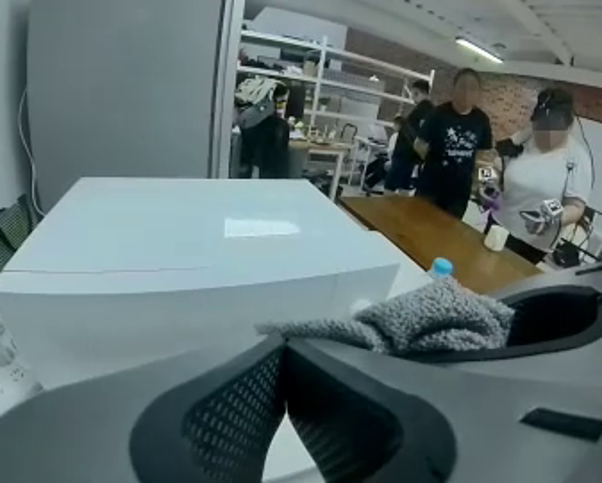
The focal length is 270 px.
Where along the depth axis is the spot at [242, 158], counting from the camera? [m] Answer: about 1.68 m
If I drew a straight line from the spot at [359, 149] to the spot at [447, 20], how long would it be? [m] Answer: about 2.13 m
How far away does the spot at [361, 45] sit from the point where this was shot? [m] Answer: about 3.10 m
